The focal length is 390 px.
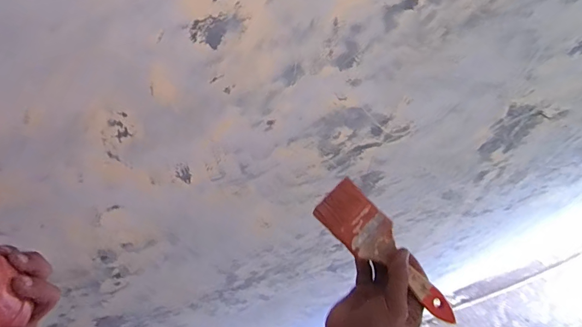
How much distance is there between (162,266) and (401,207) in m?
0.539

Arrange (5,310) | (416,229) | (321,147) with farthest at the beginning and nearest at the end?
(416,229)
(321,147)
(5,310)

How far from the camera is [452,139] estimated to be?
2.350ft

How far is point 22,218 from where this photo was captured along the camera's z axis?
496 millimetres

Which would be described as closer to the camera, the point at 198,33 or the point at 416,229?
the point at 198,33

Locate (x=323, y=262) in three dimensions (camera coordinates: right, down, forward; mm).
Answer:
(89, 263, 1048)

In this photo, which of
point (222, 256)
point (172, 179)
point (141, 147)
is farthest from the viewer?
point (222, 256)

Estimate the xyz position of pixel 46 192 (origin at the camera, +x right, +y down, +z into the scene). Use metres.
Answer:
(-0.283, 0.033, 0.474)

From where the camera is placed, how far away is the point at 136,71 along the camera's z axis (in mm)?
382

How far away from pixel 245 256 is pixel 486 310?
223.7 centimetres

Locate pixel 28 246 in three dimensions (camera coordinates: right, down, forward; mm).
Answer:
(-337, 106, 527)

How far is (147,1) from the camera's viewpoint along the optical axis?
1.089 ft

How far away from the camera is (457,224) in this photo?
124.3cm

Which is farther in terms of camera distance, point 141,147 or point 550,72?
point 550,72

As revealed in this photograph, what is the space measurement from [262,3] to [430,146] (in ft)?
1.542

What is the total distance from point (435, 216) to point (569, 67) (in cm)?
54.2

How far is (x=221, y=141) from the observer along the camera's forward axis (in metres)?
0.509

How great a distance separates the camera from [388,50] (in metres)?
0.467

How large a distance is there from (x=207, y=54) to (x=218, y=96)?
6.0 centimetres

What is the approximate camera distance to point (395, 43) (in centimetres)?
46.1

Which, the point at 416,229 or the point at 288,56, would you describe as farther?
the point at 416,229

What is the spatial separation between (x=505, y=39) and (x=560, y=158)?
676mm

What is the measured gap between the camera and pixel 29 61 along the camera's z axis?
0.338m
